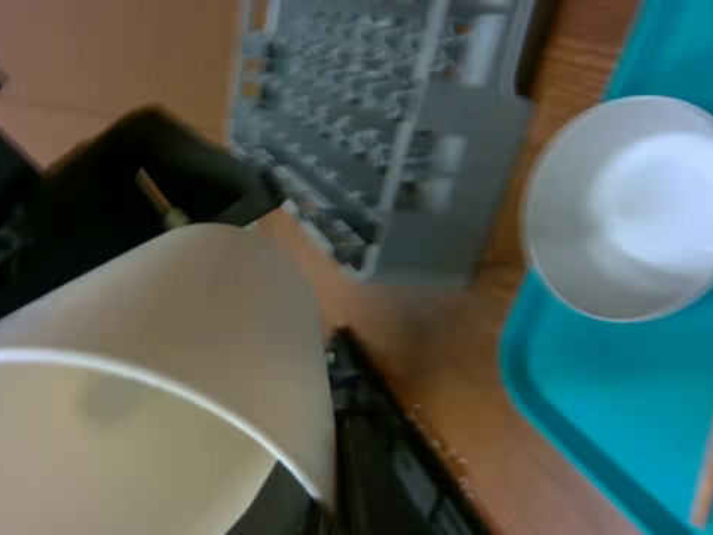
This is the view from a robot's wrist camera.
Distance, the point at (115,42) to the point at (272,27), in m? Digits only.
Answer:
0.233
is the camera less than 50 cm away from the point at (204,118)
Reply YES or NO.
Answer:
NO.
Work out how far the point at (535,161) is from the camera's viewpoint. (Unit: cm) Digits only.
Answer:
37.2
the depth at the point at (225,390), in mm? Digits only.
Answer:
61
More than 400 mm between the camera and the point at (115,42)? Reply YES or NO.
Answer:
YES.
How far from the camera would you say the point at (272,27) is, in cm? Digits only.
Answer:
74.1
